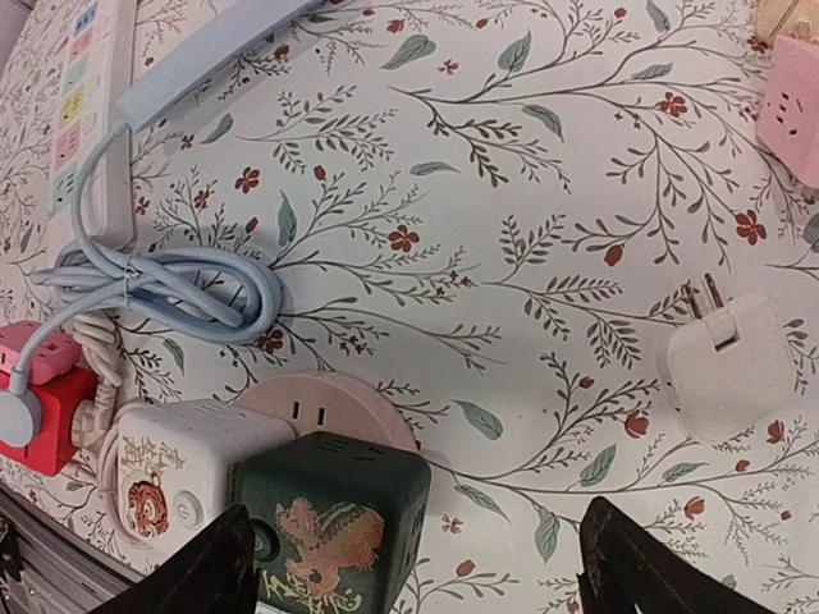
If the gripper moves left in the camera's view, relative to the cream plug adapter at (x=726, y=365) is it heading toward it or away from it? away from it
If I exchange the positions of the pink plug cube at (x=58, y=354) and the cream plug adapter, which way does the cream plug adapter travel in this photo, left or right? left
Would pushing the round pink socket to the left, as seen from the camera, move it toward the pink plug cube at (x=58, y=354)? yes
